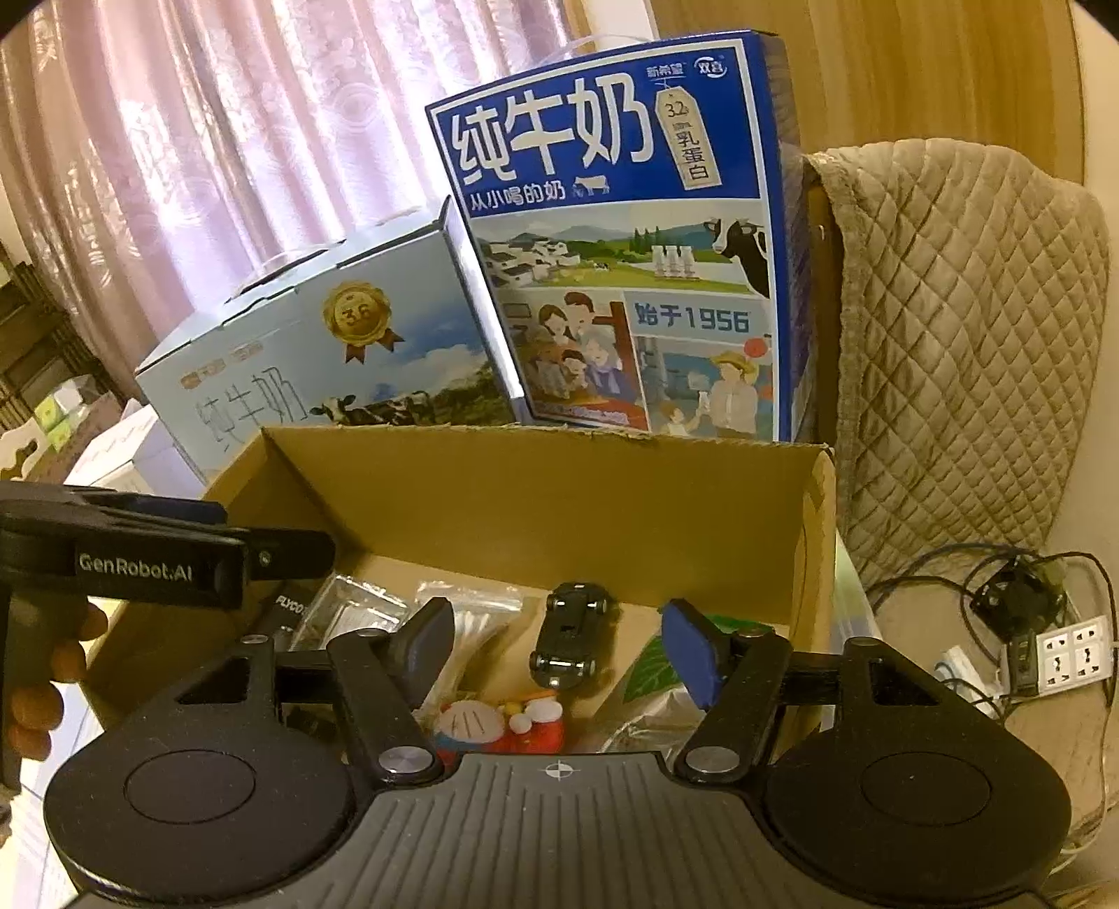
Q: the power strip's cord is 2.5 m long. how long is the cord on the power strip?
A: 2.5 m
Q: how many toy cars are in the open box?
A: there's one toy car in the box.
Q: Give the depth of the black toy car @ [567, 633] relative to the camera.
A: Around 0.273 m.
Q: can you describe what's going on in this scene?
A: a gripper is held over an open cardboard box with a few small items inside, including some clear plastic packaging. another gripper held by a hand reaches in from the left. behind the box are two milk cartons, a pinkish curtain and a chair with a padded cover.
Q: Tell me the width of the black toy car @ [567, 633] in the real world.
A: About 0.035 m across.
